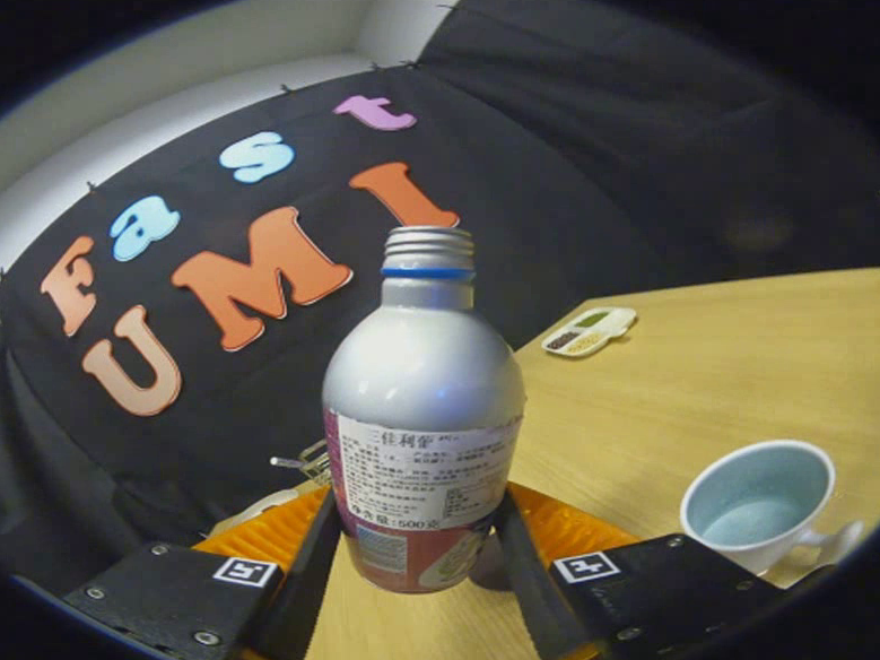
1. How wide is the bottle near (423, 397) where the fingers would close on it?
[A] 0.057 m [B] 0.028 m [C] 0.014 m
[A]
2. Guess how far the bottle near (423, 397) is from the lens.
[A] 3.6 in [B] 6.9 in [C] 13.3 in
[A]
